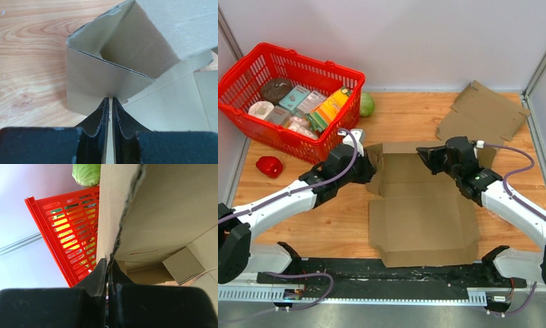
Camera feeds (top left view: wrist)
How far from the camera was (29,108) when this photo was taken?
0.228m

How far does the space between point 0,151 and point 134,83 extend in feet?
0.321

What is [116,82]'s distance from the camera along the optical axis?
12.0 centimetres

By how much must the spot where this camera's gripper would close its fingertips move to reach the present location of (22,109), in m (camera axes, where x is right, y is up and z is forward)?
(-0.133, -0.023, 0.075)

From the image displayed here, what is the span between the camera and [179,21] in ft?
0.358

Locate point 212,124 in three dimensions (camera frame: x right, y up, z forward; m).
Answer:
(0.272, -0.112, 0.377)

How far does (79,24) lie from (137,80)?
0.199 metres

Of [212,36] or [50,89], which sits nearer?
[212,36]

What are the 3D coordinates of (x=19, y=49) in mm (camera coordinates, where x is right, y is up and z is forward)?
(-138, 50, 228)

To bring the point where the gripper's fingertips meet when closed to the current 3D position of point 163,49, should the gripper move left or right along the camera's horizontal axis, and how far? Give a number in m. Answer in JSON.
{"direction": "right", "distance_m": 0.036}

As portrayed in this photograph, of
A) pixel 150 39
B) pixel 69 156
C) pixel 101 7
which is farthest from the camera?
pixel 101 7

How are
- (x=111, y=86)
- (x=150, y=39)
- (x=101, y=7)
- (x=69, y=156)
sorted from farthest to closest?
(x=101, y=7), (x=111, y=86), (x=150, y=39), (x=69, y=156)

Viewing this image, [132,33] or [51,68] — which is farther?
[51,68]

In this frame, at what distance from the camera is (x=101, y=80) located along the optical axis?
122 mm

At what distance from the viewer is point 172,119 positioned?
0.333 metres

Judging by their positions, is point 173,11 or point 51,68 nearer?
point 173,11

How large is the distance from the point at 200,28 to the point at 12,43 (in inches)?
9.66

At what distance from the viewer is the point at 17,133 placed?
0.109 feet

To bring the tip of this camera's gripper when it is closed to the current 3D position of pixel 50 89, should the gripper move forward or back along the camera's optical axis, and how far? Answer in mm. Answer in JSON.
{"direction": "forward", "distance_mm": 91}

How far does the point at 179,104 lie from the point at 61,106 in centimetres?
26.6

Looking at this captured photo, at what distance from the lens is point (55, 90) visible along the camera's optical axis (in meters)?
0.244

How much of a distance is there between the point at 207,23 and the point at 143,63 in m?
0.062

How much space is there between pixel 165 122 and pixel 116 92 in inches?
9.33

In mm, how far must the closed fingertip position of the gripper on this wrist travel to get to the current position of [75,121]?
128

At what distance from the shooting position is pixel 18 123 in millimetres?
220

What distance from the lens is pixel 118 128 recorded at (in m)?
0.080

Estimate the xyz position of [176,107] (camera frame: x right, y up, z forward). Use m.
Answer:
(0.159, -0.060, 0.340)
